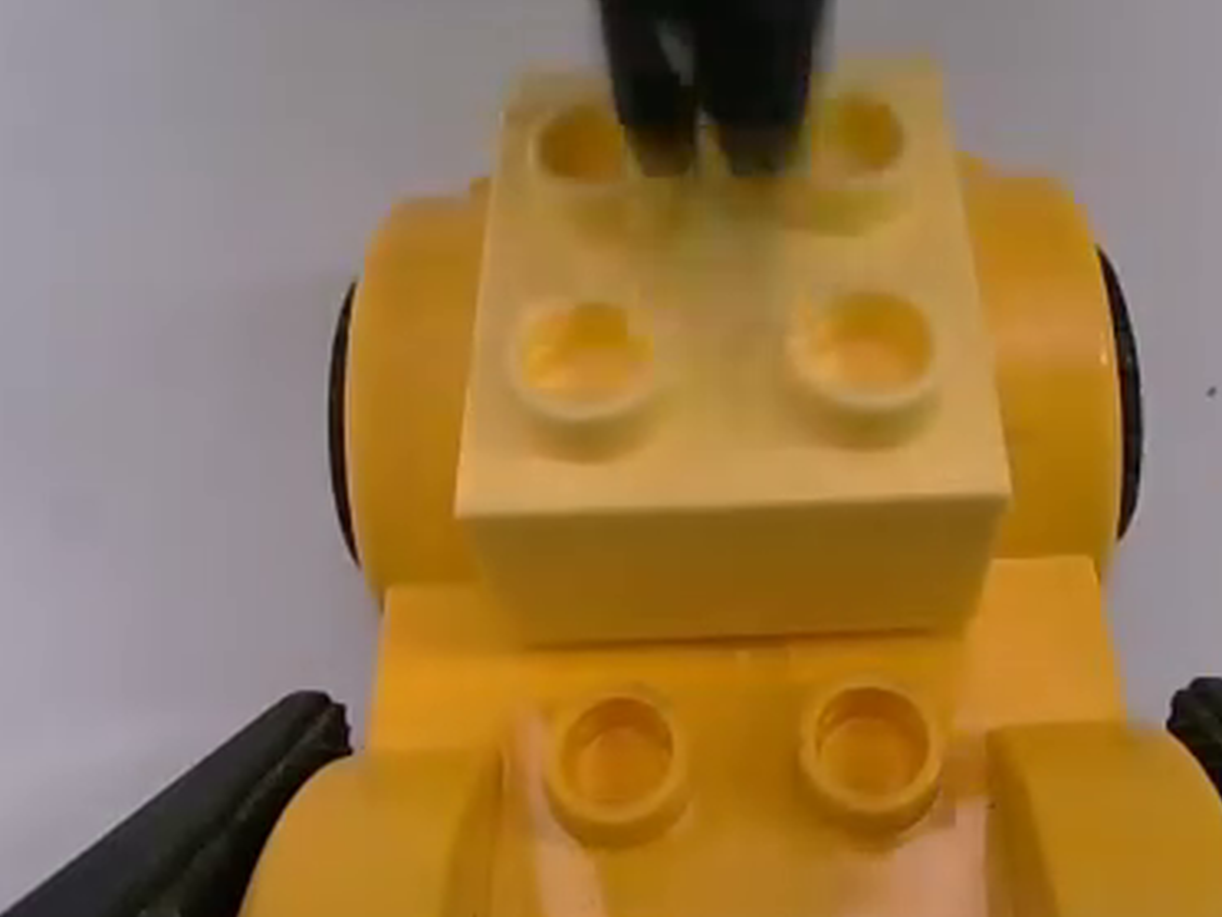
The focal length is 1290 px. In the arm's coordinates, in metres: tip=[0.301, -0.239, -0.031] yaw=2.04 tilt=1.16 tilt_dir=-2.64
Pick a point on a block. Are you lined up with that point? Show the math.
Block: pixel (737, 422)
Where the gripper would land if lowered straight down: (767, 760)
Gap right in the image: about 0.000 m
Gap up in the image: about 0.009 m
Image right, in the arm's axes = (cos(yaw), sin(yaw)) = (cos(2.04), sin(2.04)) = (-0.452, 0.892)
Image up, in the arm's axes = (-sin(yaw), cos(yaw)) = (-0.892, -0.452)
Move = gap right * image right + gap up * image up = 0.000 * (-0.452, 0.892) + 0.009 * (-0.892, -0.452) = (-0.008, -0.004) m
Target = tip + move = (0.301, -0.239) + (-0.008, -0.004) = (0.293, -0.243) m
Distance to move = sqrt((-0.008)^2 + (-0.004)^2) = 0.009 m
Lined up (within 0.02 m)? 0.009 < 0.02, so yes
